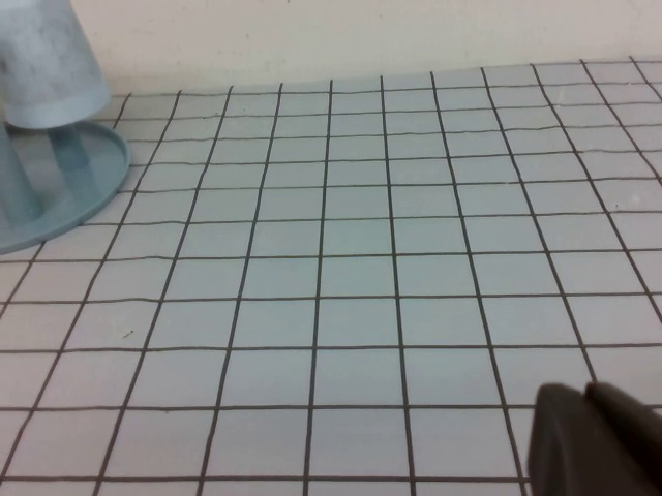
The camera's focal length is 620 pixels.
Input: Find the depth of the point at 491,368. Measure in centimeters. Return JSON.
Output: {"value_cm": 31.5}
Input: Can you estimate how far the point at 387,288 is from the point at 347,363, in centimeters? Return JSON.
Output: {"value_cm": 6.0}
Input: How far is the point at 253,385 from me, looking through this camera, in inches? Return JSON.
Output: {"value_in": 12.3}
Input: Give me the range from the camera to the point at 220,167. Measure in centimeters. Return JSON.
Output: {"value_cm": 46.1}
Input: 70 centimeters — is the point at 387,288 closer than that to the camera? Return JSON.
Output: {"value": true}
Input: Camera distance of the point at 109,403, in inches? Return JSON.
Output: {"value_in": 12.2}
